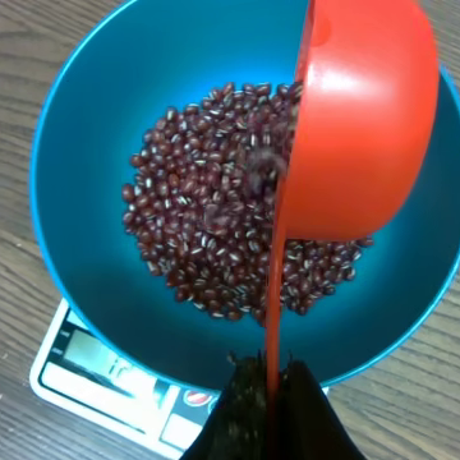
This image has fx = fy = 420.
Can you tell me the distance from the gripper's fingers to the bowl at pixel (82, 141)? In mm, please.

approximately 138 mm

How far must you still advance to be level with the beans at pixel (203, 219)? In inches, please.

approximately 4.4 in

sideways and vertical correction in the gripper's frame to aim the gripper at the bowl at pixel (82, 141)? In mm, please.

left: 86 mm, up: 32 mm

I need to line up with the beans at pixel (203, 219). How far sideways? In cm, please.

left: 3.9 cm

